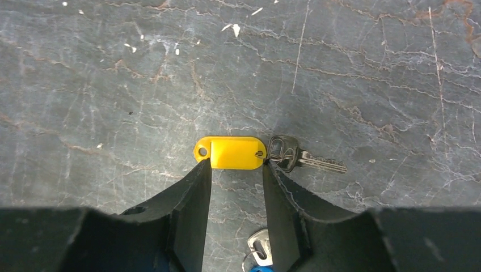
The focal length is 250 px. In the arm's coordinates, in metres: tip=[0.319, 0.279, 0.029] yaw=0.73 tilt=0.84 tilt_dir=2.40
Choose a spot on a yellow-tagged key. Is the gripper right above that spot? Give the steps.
Yellow-tagged key: pixel (234, 152)
Where the gripper would land: (239, 160)
Error right in the picture ≈ -0.002 m
Error up in the picture ≈ 0.006 m
Picture right, in the arm's axes = (cos(yaw), sin(yaw)) = (cos(0.73), sin(0.73)) = (0.745, 0.667)
Picture up, in the arm's axes = (-sin(yaw), cos(yaw)) = (-0.667, 0.745)
Move = error right × picture right + error up × picture up = -0.002 × (0.745, 0.667) + 0.006 × (-0.667, 0.745) = (-0.005, 0.003) m
New position = tip + move = (0.319, 0.279) + (-0.005, 0.003) = (0.314, 0.282) m
Distance to move = √((-0.005)² + 0.003²) = 0.006 m
Lined up (within 0.02 m)? 0.006 < 0.02, so yes
